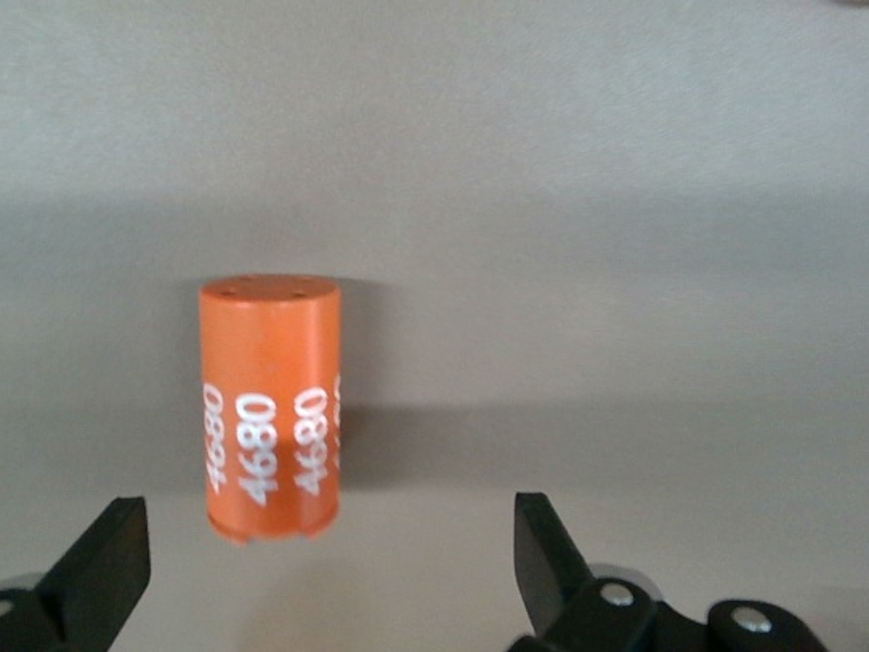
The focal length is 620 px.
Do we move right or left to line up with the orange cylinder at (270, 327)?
left
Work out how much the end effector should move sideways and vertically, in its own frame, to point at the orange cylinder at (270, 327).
0.020 m to the left and 0.045 m up
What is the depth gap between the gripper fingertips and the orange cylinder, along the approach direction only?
about 0.022 m
